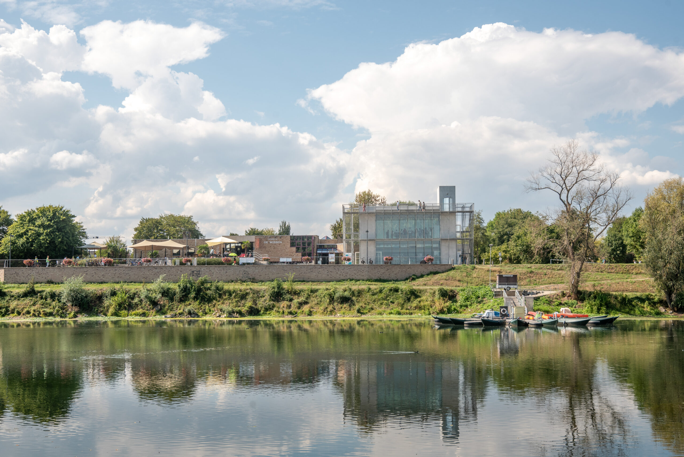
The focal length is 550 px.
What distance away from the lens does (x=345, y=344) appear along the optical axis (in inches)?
1442

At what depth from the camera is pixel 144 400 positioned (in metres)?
22.5

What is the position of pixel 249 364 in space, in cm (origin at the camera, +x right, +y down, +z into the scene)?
(-499, 734, 2970)

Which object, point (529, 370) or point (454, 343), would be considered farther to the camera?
point (454, 343)

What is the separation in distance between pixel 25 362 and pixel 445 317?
3224 centimetres

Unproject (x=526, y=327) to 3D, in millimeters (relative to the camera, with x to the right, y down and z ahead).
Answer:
(15748, 8403, 46969)

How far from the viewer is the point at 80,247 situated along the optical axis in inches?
2943

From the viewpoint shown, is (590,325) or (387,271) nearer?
(590,325)

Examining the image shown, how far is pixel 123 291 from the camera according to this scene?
57.9m

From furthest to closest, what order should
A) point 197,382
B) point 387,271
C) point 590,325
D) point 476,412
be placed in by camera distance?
1. point 387,271
2. point 590,325
3. point 197,382
4. point 476,412

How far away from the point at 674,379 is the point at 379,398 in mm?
13937

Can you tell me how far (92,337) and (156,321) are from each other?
11803 mm

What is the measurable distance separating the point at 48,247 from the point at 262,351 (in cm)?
5133

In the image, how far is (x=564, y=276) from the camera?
59094 millimetres

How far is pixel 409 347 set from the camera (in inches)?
1380

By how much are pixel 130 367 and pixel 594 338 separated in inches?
1216

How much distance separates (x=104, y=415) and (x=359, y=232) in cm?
4931

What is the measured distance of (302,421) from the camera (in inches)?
771

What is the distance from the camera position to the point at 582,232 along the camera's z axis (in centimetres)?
5412

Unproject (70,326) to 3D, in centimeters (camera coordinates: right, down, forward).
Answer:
(-2391, 865, 4847)

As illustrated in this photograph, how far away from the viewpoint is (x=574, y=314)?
4938 cm

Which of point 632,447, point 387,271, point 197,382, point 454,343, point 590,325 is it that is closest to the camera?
point 632,447

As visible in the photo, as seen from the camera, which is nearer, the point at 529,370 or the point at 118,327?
the point at 529,370
